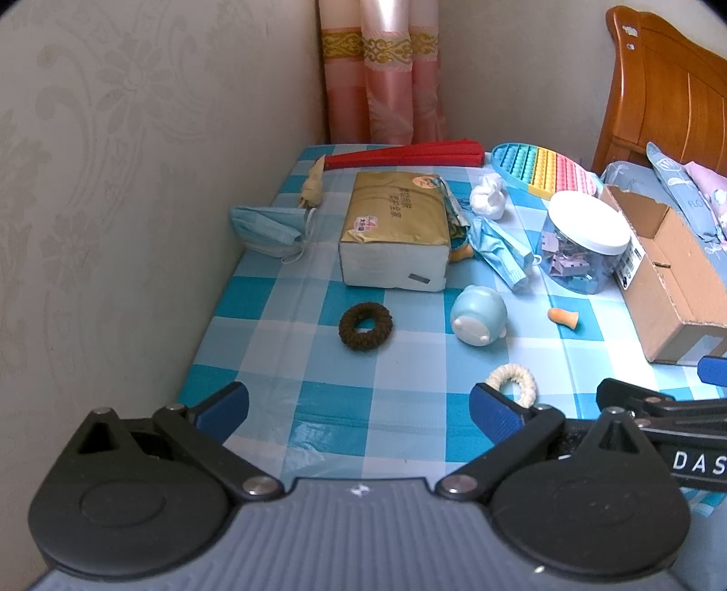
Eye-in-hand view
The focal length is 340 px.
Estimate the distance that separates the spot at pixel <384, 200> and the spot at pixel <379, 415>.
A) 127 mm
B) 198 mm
B
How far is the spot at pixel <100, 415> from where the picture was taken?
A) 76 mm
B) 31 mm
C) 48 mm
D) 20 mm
A
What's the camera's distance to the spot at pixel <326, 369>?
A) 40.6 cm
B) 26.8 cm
B
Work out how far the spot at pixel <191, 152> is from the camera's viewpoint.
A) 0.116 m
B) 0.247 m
B
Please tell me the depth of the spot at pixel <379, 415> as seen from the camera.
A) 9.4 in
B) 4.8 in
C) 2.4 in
A
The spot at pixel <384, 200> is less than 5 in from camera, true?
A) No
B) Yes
A
